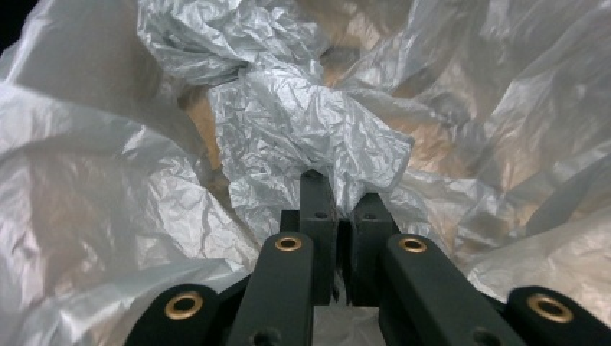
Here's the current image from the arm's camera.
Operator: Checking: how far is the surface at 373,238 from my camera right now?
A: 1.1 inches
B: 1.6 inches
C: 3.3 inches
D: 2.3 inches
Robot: C: 3.3 inches
